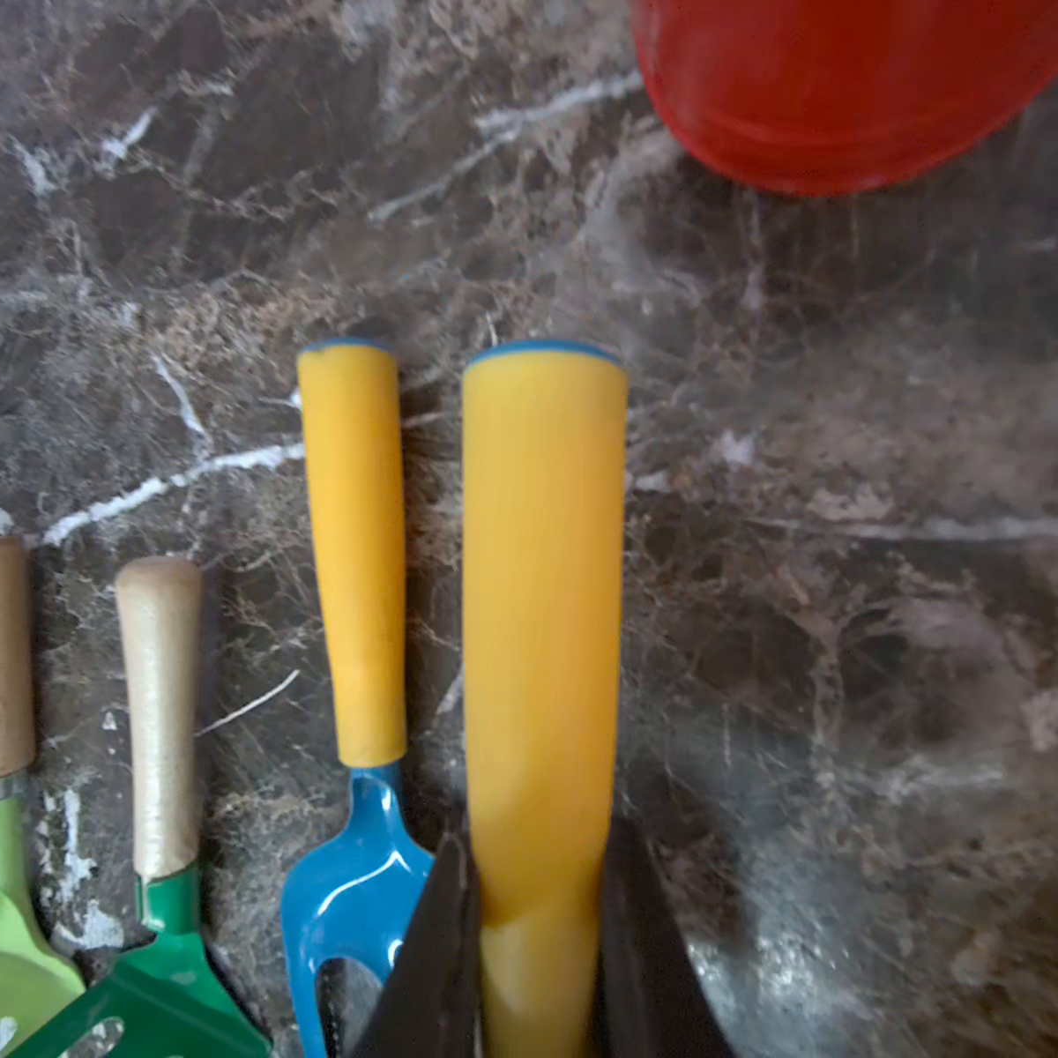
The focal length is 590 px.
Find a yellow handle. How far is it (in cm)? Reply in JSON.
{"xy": [348, 376], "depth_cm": 14.7}
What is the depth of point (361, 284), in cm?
17.2
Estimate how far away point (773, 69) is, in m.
0.10
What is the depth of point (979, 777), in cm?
12.0
